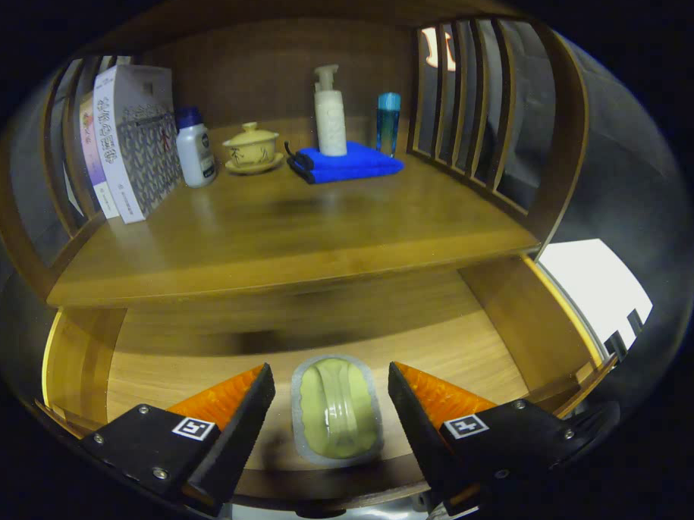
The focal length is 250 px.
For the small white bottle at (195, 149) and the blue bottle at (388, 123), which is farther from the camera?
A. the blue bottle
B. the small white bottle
A. the blue bottle

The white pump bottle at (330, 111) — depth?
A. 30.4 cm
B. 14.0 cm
A. 30.4 cm

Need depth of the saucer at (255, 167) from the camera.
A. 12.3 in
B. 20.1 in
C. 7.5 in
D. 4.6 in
A. 12.3 in

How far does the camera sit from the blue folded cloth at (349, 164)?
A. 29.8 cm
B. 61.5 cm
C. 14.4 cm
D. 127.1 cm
A. 29.8 cm

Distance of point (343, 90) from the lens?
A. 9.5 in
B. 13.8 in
B. 13.8 in

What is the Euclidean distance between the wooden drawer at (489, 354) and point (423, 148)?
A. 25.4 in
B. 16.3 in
B. 16.3 in

